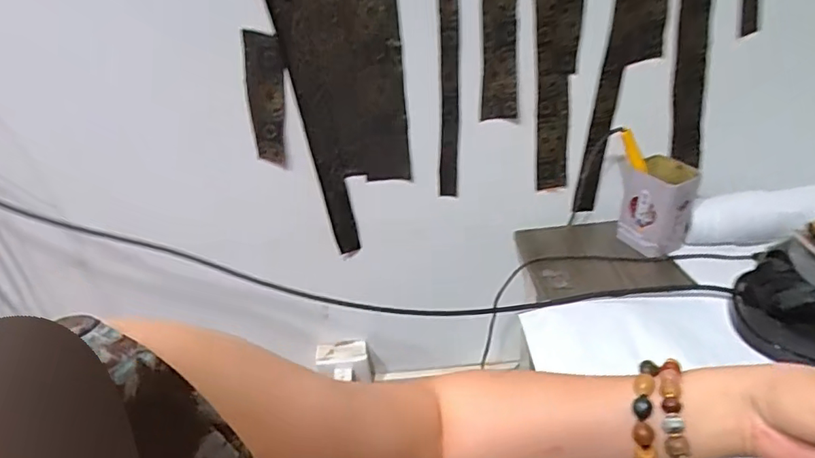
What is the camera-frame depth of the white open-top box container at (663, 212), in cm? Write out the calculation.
Edges: (658, 154), (658, 257)
Physical size across the view ≈ 13.8 cm
Size in the image = 257 − 154 = 103 px
Focal length ≈ 540 px
Distance = focal length × physical size ÷ size in the image = 540 × 13.8 ÷ 103 = 72.3 cm
